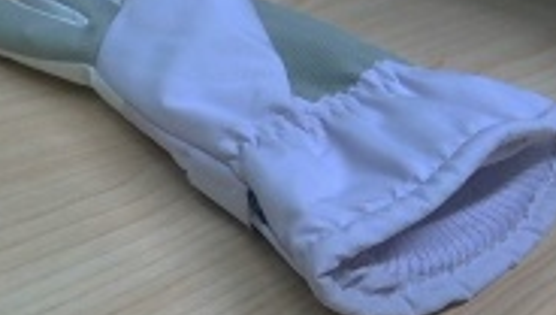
What depth does the camera see the surface at x=137, y=213 at?
20.3 centimetres.

Is the camera more than 10 centimetres away from the surface at x=43, y=271? Yes or no?
Yes.

So how far away from us is the surface at x=554, y=268 in this picture?
19.8 centimetres.

